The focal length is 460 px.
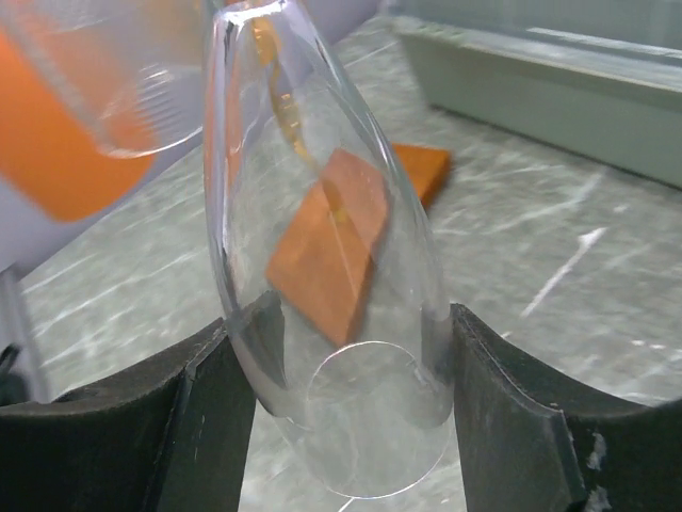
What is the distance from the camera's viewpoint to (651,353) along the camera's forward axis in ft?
0.907

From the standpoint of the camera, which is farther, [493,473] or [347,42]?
[347,42]

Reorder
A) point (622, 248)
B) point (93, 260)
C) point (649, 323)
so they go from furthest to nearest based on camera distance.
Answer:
point (93, 260), point (622, 248), point (649, 323)

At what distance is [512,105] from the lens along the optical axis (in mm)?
402

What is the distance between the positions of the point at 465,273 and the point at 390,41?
42.7cm

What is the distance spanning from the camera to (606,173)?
373 mm

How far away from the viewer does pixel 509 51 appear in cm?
34.2

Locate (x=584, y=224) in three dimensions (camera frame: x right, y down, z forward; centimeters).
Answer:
(19.3, -2.5, 35.1)

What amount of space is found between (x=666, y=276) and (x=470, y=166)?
19.6 cm

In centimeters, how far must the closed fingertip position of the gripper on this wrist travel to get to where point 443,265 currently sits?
24.3

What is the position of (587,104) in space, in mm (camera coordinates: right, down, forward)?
(184, -113, 329)

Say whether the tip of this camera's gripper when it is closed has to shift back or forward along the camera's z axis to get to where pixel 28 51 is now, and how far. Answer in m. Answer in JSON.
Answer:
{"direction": "forward", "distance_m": 0.024}

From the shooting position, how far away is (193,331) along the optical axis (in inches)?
17.21

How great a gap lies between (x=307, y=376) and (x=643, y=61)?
0.295 m

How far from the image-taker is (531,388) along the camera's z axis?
0.252ft

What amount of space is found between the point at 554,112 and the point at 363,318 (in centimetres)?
32.7

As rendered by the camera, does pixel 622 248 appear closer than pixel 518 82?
Yes

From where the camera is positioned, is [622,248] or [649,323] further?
[622,248]

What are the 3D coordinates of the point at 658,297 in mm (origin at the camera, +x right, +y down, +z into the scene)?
(215, 28, 296)

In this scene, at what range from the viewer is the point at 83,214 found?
10.77 inches

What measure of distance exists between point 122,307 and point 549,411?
0.505m

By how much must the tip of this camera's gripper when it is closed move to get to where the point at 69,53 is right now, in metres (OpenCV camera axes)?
(-0.102, -0.090, 0.022)

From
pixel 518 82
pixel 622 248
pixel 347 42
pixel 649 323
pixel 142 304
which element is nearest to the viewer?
pixel 649 323

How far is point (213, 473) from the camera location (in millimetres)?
98

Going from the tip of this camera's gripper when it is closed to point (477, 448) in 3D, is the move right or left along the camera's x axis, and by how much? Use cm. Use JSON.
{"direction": "right", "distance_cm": 2.3}

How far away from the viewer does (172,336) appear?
0.443m

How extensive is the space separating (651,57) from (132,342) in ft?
1.580
